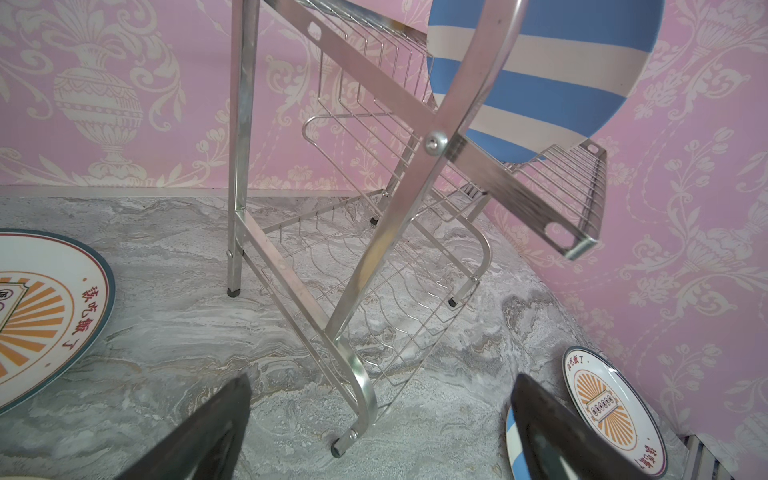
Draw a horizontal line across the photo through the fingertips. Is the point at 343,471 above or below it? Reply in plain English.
The point at 343,471 appears below the fingertips in the photo.
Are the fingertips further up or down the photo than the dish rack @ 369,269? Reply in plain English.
In the photo, the fingertips appear further down.
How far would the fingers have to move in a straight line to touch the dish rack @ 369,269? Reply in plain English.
The gap between the jaw tips and the dish rack @ 369,269 is about 3.2 in.
